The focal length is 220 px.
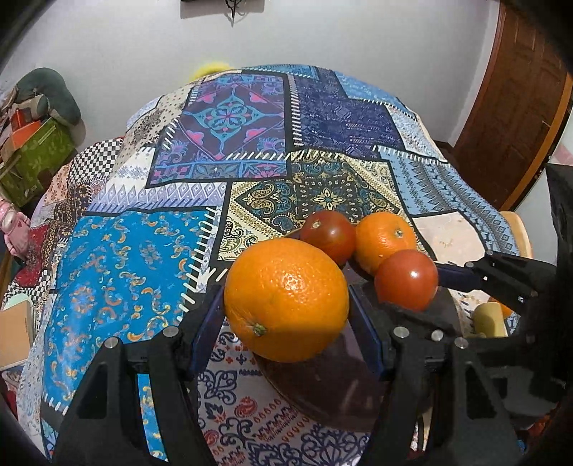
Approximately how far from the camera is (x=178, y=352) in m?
0.06

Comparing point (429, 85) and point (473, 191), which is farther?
point (429, 85)

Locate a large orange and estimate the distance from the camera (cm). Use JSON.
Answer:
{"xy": [286, 298], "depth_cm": 8.7}

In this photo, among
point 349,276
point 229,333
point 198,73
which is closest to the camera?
point 229,333

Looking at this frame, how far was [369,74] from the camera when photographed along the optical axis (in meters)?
1.06

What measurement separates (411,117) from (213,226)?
0.50 metres

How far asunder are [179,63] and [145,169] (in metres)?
0.99

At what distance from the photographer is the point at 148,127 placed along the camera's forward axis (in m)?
0.36

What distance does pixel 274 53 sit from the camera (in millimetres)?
890

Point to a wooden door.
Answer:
(516, 89)

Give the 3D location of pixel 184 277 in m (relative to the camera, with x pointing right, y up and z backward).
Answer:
(-0.088, -0.040, -0.171)

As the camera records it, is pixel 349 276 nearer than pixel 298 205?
Yes

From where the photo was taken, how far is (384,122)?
35.7 cm

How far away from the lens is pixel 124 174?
24.5 centimetres

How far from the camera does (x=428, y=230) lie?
24.2cm

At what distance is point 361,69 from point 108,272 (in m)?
1.50

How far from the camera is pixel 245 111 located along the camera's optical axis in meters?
0.32

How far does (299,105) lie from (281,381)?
378mm

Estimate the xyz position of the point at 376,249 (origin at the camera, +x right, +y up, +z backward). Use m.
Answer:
(0.074, -0.015, -0.172)
